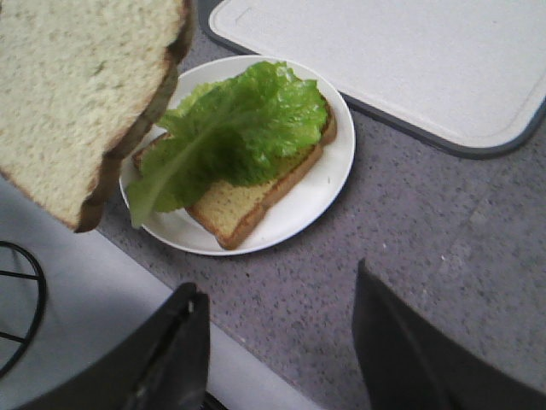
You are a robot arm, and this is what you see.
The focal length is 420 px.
**Question:** What distance separates the spot at (306, 220) from the camera?
[A] 11.2 inches
[B] 21.4 inches
[C] 5.9 inches
[D] 41.0 inches
**Answer:** A

**Question:** Depth to the spot at (430, 128), please.
[A] 21.2 inches
[B] 12.5 inches
**Answer:** B

**Question:** For this photo, is the spot at (219, 72) or the spot at (221, 115) closer to the camera?
[A] the spot at (219, 72)
[B] the spot at (221, 115)
**Answer:** B

**Question:** If you measured from the camera, would the spot at (43, 131) or the spot at (288, 246) be closer?
[A] the spot at (288, 246)
[B] the spot at (43, 131)
**Answer:** B

**Question:** Let me know the depth of the spot at (376, 272).
[A] 19.2 inches
[B] 6.4 inches
[C] 11.1 inches
**Answer:** C

**Question:** Based on this photo, what's the distance between the spot at (306, 220) and the spot at (219, 72)?
[A] 4.2 inches
[B] 2.8 inches
[C] 6.5 inches
[D] 9.9 inches
**Answer:** C

